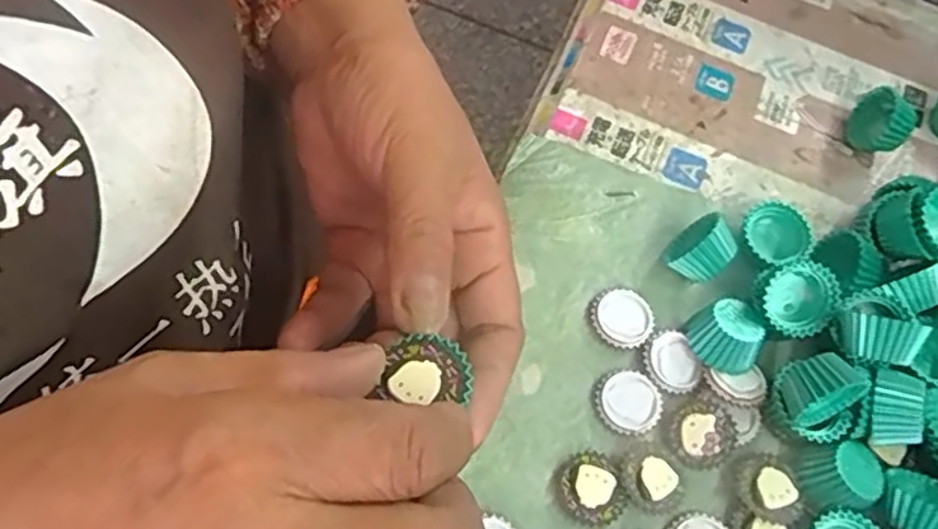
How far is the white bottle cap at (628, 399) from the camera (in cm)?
32.5
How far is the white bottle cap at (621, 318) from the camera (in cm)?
34.2
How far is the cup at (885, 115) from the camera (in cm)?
39.0
